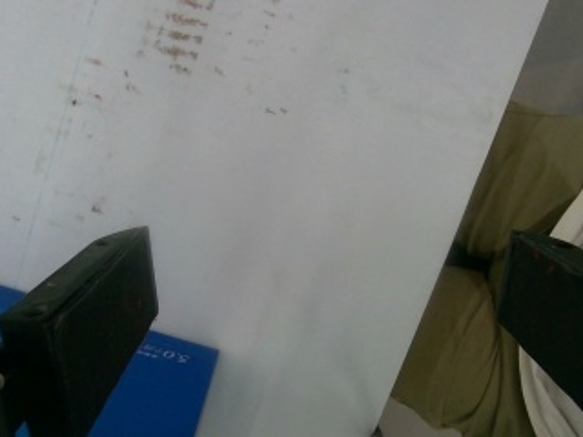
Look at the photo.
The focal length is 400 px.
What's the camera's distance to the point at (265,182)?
~12 inches

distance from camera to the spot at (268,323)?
~12 inches

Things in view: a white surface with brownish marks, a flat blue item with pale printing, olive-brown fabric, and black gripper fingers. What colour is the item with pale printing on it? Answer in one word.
Blue

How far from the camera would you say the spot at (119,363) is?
~3 inches

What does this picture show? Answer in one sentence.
A scuffed white surface with a blue rectangular item at the lower left, black gripper fingers at both sides, and olive-brown fabric beyond the surface's edge on the right.

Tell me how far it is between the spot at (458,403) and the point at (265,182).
~13 inches

